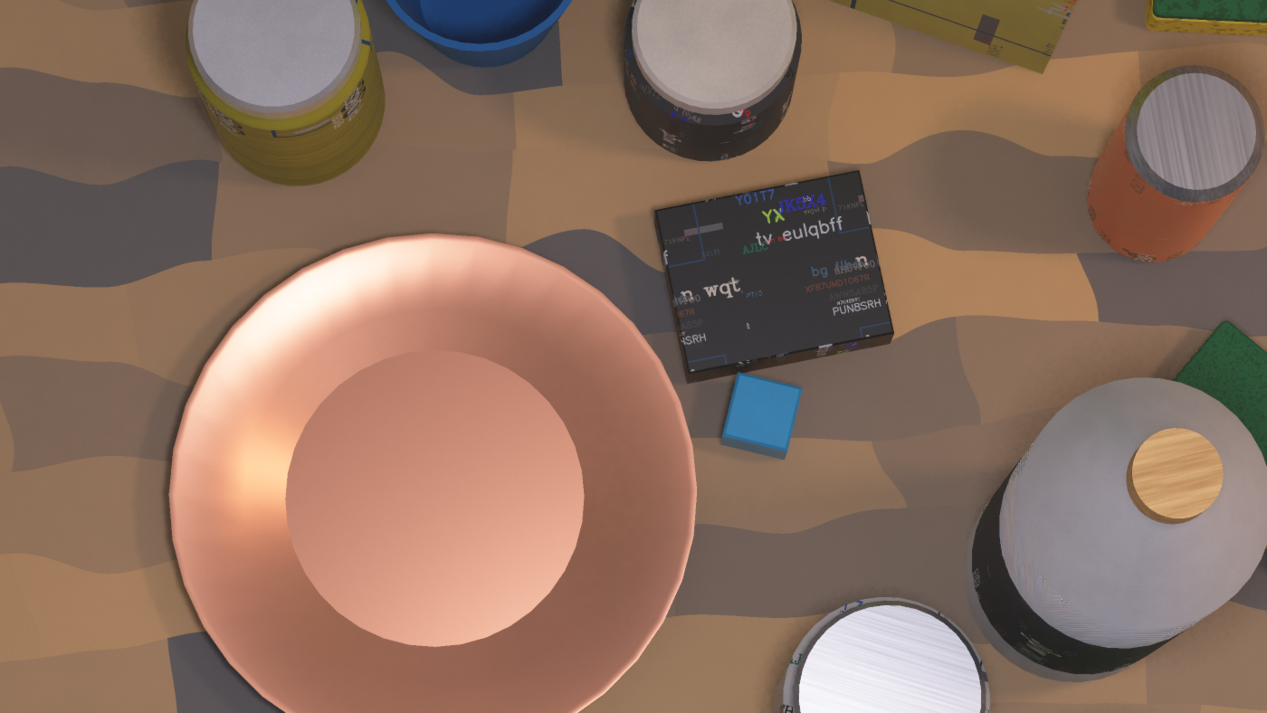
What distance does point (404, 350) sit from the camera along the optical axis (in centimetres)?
167.5

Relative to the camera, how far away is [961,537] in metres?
1.669

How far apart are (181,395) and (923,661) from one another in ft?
1.120

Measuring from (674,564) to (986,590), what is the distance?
0.434 feet

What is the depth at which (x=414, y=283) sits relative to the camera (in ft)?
5.478

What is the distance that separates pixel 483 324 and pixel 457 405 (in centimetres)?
3.5

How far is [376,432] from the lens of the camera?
1670mm

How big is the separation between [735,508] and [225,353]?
0.214 metres

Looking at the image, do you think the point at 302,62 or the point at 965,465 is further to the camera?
the point at 965,465

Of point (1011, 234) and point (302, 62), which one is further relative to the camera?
point (1011, 234)

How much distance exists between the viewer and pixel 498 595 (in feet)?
5.446

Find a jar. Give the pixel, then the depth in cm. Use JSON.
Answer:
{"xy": [288, 84], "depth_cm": 156.0}

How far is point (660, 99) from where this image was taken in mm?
1618

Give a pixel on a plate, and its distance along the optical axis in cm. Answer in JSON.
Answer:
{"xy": [433, 485], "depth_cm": 166.7}

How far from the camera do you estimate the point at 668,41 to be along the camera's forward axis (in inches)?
63.13

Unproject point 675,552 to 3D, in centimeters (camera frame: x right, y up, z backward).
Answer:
(1.7, -7.8, -164.8)

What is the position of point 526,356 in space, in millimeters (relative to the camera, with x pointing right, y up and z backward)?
(-43, 0, -1672)

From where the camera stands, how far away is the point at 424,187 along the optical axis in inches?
66.54
